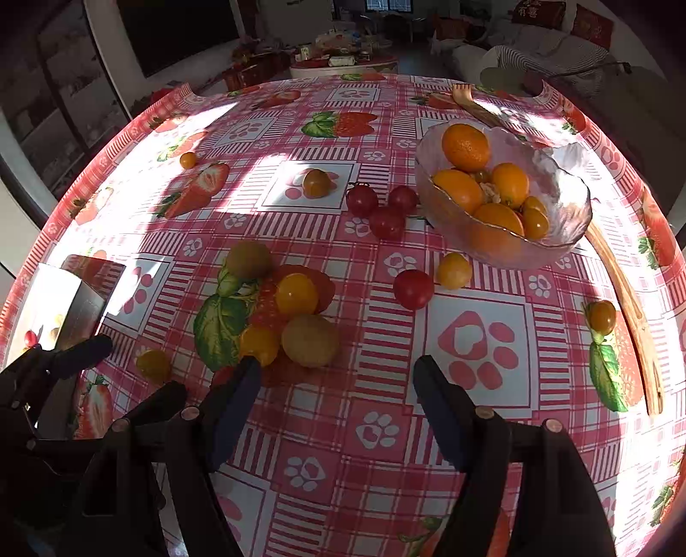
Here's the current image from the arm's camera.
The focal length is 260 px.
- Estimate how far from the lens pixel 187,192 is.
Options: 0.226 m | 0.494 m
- 0.226 m
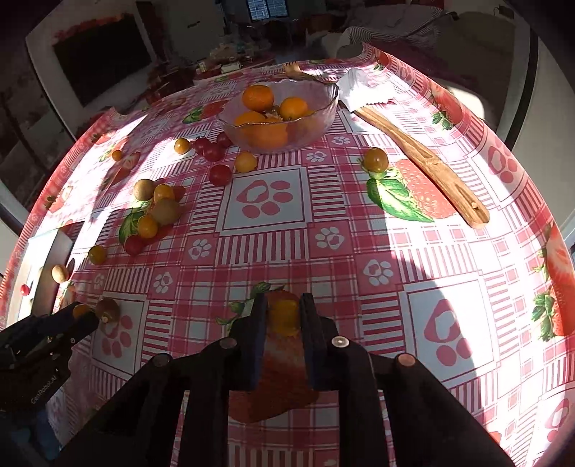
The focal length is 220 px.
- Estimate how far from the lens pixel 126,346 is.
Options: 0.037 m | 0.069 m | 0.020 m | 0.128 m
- 0.128 m
